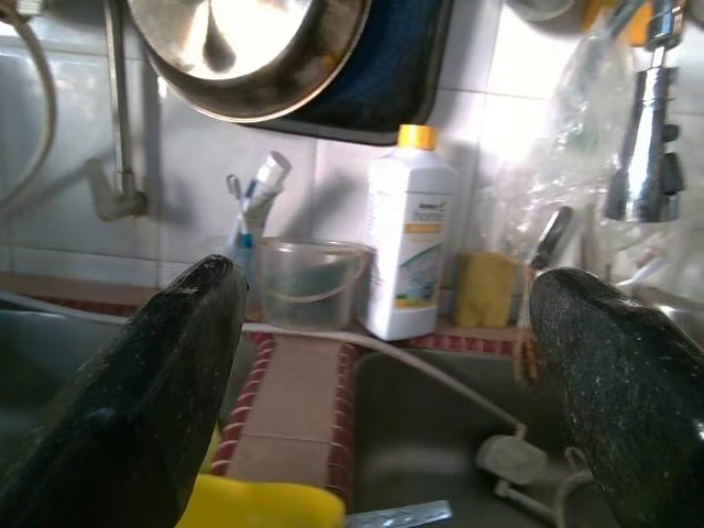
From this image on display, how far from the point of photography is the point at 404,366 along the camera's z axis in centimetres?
48.6

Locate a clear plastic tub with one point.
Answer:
(305, 284)

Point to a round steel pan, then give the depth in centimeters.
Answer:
[248,50], 42.7 centimeters

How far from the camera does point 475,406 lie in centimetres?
50.1

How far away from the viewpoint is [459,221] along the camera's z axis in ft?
1.800

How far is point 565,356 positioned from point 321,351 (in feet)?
1.215

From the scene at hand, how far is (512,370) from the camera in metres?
0.501

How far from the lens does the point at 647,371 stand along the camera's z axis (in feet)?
0.212

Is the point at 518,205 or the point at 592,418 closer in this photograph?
the point at 592,418

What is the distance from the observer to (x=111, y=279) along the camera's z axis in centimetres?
57.2

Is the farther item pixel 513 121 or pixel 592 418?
pixel 513 121

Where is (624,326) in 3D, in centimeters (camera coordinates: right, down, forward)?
(4.4, 1.1, 7.2)

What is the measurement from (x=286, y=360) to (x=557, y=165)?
0.343 metres

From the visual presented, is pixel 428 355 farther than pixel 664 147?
Yes

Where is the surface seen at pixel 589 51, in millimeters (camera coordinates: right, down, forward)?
(225, -196, 421)

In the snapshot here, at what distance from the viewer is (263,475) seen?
0.909 ft

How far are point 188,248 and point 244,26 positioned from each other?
0.272 m

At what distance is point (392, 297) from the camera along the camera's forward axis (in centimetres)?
46.8

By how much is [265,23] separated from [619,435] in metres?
0.442
